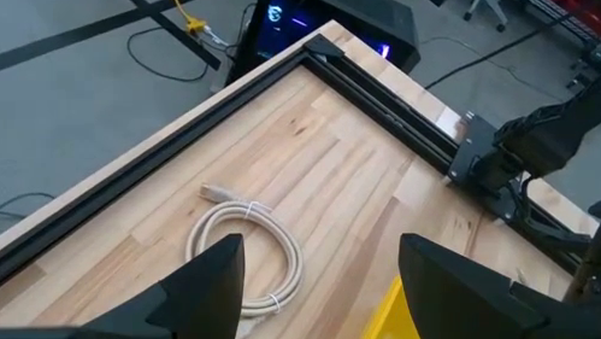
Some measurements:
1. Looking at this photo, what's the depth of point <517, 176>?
24 in
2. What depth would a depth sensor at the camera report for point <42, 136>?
53 in
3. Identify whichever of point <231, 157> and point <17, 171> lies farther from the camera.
Point <17, 171>
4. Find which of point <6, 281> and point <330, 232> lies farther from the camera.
Point <330, 232>
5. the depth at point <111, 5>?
73 in
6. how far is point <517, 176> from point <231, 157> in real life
17 in
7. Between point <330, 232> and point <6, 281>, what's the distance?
13 in
